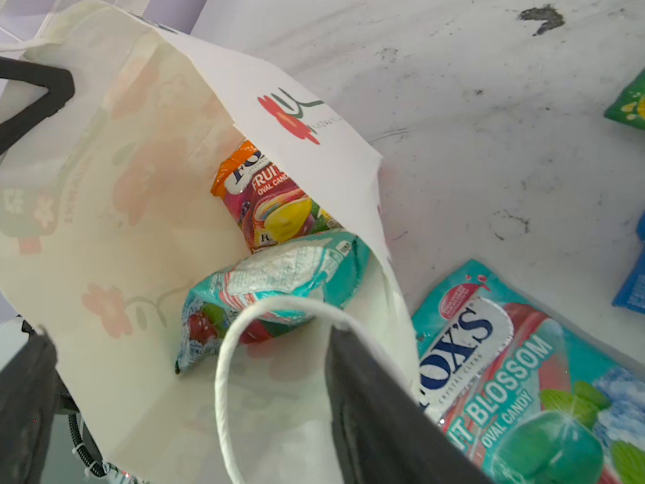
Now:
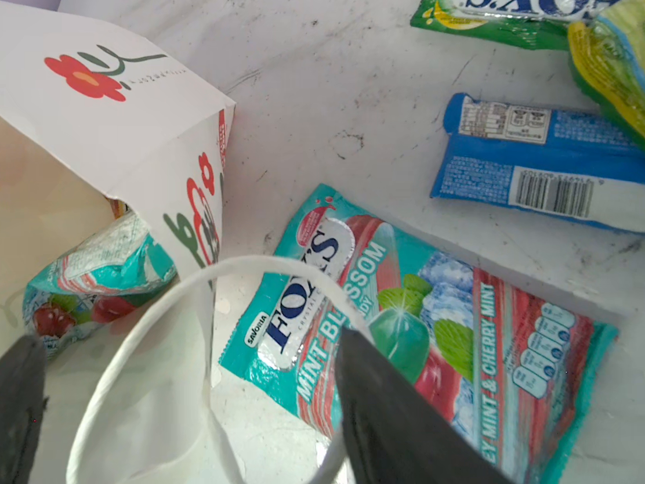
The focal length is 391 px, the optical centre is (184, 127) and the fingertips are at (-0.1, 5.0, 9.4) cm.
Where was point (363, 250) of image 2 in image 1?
[524, 342]
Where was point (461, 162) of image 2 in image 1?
out of view
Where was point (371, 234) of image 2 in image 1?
[534, 327]
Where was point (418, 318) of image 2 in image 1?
[590, 431]
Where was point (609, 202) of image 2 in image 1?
out of view
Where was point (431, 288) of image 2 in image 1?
[609, 404]
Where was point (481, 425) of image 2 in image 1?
out of view
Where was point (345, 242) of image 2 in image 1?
[501, 327]
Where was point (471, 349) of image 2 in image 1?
out of view
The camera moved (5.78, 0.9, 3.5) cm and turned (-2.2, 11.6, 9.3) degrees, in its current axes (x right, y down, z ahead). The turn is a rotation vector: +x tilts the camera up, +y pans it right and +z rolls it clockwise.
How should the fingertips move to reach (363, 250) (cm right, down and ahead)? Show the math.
Match in image 1: (524, 342)
Lens distortion: small
Without the rotation = (524, 342) rotated by (2.2, -11.6, -9.3) degrees = (424, 252)
Disparity in x = 424 - 363 = 61 px
Pixels from centre = 424 - 184 = 240 px
Depth = (focal length * move right - pixels from centre * move ahead) / disparity = (391 * 5.78 - 240 * 3.5) / 61 = (2259.98 - 840) / 61 = 1419.98 / 61 = 23.3 cm
Right of the camera ≈ 10.7 cm
Down from the camera ≈ 6.9 cm
From the fingertips = (right, down, depth) - fingertips = (10.7, 6.9, 23.3) - (-0.1, 5.0, 9.4) = (10.8, 1.9, 13.9) cm
Is that point where the fingertips would close? no
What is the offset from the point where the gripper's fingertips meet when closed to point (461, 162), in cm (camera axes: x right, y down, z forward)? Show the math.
Match in image 1: out of view, so can't triangulate
Depth by eye ≈ 23.2 cm
Right of the camera = (x - centre x) * depth / focal length = (461 - 184) * 23.2 / 391 = 16.4 cm
Down from the camera = (y - centre y) * depth / focal length = (162 - 127) * 23.2 / 391 = 2.1 cm
From the fingertips = (right, down, depth) - fingertips = (16.4, 2.1, 23.2) - (-0.1, 5.0, 9.4) = (16.5, -2.9, 13.8) cm
Is that point where the fingertips would close? no
